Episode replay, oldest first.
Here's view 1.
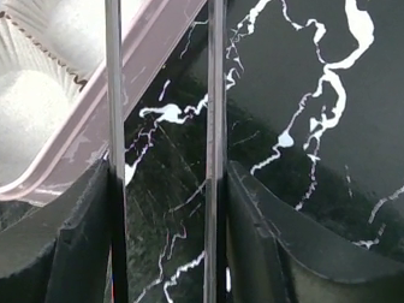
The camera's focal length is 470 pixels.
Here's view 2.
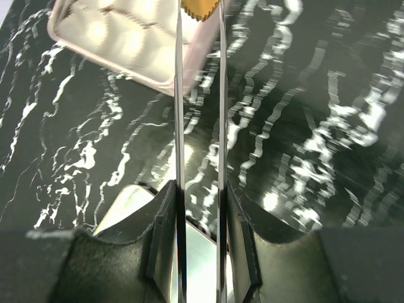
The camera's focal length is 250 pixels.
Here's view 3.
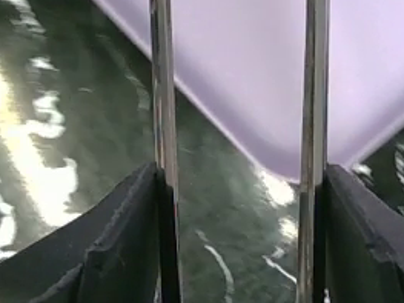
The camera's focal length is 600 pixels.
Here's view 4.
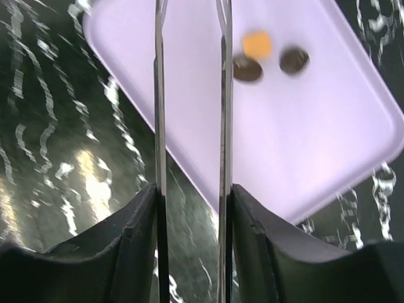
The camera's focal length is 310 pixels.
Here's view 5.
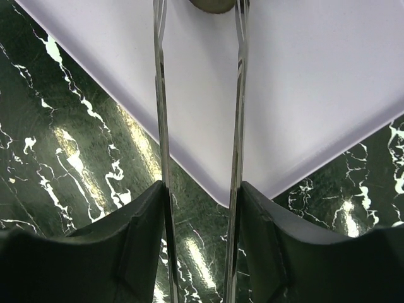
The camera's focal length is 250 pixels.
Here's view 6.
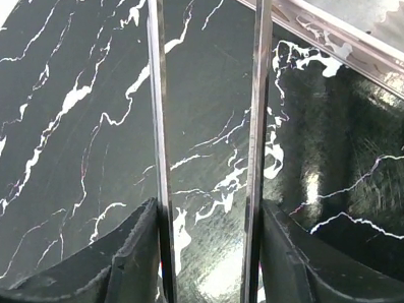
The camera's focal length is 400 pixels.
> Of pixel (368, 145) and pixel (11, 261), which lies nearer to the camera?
Pixel (368, 145)
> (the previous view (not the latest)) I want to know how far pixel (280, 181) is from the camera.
About 24.0 centimetres
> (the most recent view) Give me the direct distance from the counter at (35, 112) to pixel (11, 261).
About 10.9 centimetres
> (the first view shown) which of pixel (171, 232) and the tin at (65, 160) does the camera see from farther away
Pixel (171, 232)
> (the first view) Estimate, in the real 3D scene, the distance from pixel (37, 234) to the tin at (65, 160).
About 10.4 centimetres
